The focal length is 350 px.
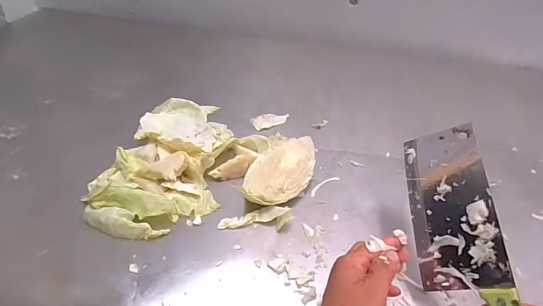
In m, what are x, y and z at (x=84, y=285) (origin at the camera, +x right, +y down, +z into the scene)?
(-0.203, 0.144, 0.378)

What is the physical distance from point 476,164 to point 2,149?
0.667m

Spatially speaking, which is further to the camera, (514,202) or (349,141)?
(349,141)

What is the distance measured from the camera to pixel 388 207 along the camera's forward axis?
0.493 metres

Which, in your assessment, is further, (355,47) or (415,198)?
(355,47)

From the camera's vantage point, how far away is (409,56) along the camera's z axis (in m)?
0.894

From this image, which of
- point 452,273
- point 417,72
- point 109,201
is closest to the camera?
point 452,273

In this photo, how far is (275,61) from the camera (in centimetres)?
83.6

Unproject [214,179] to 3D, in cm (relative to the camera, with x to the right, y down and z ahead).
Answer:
(-8.4, 3.9, 51.6)

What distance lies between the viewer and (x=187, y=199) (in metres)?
0.477

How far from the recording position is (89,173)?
0.513 meters

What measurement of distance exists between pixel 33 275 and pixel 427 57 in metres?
0.928

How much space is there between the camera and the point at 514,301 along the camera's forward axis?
0.309m

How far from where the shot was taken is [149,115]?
0.612m

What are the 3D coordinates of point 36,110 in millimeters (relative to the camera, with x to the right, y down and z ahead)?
(-434, -78, 643)

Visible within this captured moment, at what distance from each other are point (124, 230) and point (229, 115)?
0.303 metres

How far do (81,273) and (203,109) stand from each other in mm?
352

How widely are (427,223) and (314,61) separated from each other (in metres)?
0.561

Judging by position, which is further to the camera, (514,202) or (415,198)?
(514,202)

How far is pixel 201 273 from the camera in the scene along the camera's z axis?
0.393m

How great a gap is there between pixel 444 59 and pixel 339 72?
0.291 m

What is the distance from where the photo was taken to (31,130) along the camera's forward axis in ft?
1.949

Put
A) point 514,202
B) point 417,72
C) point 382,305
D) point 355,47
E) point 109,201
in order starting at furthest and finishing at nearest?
point 355,47, point 417,72, point 514,202, point 109,201, point 382,305
